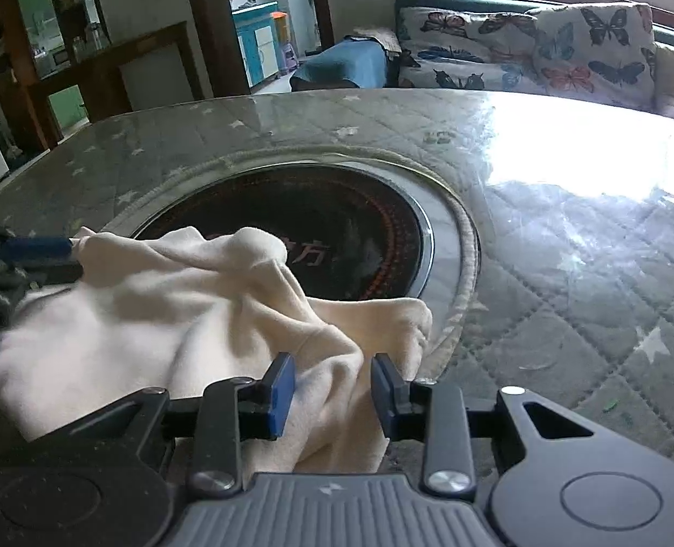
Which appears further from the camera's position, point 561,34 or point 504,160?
point 561,34

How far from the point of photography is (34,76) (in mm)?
2911

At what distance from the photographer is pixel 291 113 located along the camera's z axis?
1.501ft

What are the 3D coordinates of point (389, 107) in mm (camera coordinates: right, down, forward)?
(60, -190, 430)

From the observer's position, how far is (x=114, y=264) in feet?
0.75

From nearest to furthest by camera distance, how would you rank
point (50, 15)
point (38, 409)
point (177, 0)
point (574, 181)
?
1. point (38, 409)
2. point (574, 181)
3. point (177, 0)
4. point (50, 15)

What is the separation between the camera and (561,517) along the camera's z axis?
0.149 ft

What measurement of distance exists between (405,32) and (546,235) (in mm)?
1616

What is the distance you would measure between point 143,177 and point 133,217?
0.09 metres

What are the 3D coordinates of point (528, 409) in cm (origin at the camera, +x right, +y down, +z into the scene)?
(4.3, 3.1, 8.0)

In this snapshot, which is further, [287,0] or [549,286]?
[287,0]

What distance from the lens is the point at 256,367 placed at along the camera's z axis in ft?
0.49

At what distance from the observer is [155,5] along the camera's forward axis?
1944 millimetres

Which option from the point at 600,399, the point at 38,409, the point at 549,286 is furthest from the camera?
the point at 549,286

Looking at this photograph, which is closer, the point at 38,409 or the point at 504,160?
the point at 38,409

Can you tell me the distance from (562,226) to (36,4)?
517.5 centimetres

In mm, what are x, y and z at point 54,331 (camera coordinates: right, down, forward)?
(-155, 32, 180)

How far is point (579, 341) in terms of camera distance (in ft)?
0.55

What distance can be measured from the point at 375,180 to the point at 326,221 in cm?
6.3

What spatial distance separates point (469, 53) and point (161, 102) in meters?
2.02

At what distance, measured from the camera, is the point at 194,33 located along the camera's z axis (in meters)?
2.02

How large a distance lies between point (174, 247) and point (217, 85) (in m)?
2.41

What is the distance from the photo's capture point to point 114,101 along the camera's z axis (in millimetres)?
1785
